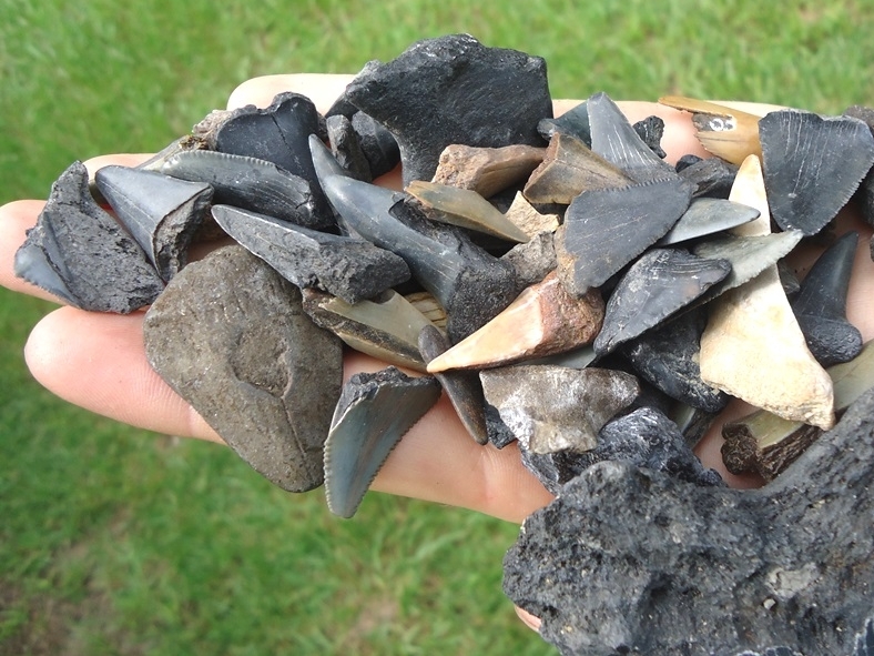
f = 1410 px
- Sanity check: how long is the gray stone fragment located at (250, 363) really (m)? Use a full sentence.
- The length of the gray stone fragment located at (250, 363) is about 0.040m.
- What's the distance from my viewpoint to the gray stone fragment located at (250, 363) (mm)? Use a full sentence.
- Seen from the camera, the gray stone fragment located at (250, 363) lies at a depth of 222mm.
